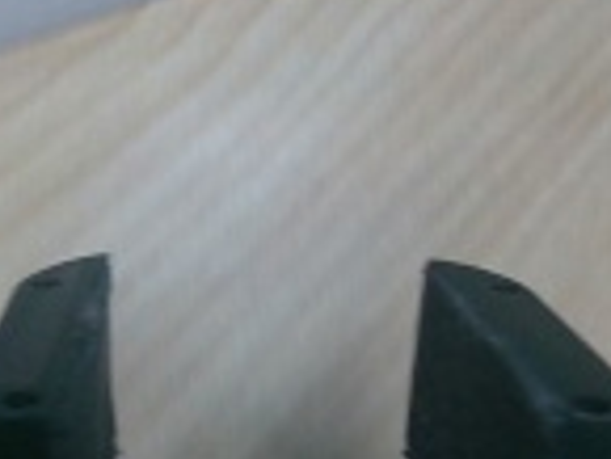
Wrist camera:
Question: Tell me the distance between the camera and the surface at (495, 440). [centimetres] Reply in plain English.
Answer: It's about 8.3 cm away.

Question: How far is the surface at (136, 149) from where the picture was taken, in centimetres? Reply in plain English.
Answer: 14.7 cm, roughly.

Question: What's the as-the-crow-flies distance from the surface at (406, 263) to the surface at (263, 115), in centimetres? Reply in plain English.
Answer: Looks like 3.5 cm.

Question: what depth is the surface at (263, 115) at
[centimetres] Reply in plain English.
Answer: Looks like 15.2 cm.

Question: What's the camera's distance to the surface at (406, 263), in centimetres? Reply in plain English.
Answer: About 13.8 cm.

